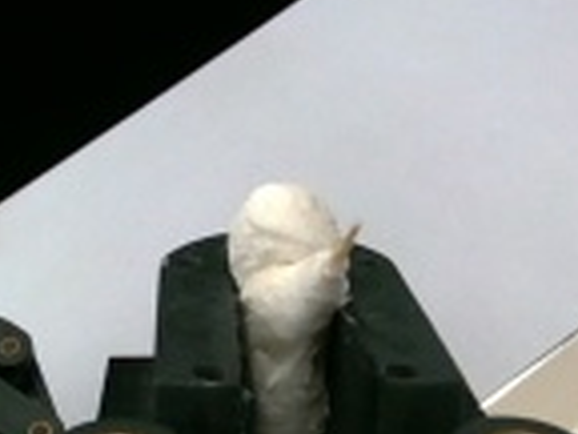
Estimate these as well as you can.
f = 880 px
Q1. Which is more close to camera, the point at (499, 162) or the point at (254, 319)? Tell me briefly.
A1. That's the point at (254, 319).

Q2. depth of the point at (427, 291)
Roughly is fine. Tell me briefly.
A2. Looks like 272 mm.

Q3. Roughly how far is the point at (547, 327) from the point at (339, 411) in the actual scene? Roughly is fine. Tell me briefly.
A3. They're about 165 mm apart.

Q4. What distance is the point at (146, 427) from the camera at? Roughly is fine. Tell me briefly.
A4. I'd estimate 72 mm.

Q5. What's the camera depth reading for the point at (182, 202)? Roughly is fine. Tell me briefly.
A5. 391 mm from the camera.

